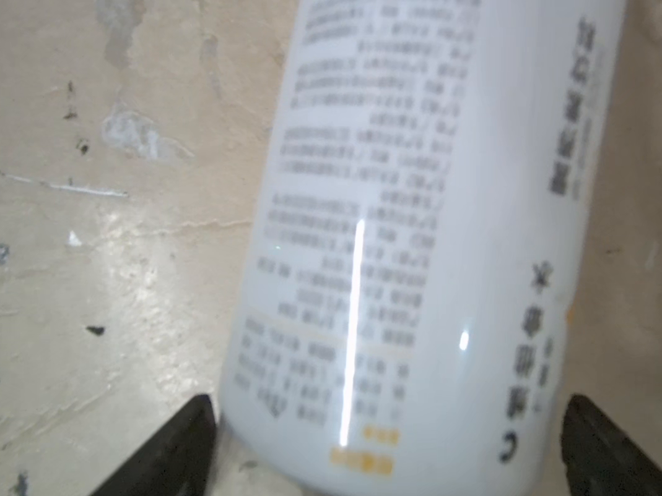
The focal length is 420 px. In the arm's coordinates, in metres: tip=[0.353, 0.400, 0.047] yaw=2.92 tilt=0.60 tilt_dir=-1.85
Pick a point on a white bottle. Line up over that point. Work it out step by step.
White bottle: pixel (420, 188)
Spot straight below the gripper: (389, 396)
Error right in the image ≈ 0.004 m
Error up in the image ≈ 0.048 m
Image right, in the arm's axes = (cos(yaw), sin(yaw)) = (cos(2.92), sin(2.92)) = (-0.976, 0.220)
Image up, in the arm's axes = (-sin(yaw), cos(yaw)) = (-0.220, -0.976)
Move = error right * image right + error up * image up = 0.004 * (-0.976, 0.220) + 0.048 * (-0.220, -0.976) = (-0.014, -0.046) m
Goal = tip + move = (0.353, 0.400) + (-0.014, -0.046) = (0.339, 0.354) m
Length of the move = sqrt((-0.014)^2 + (-0.046)^2) = 0.048 m
Already lined up (within 0.02 m)? 0.048 >= 0.02, so no
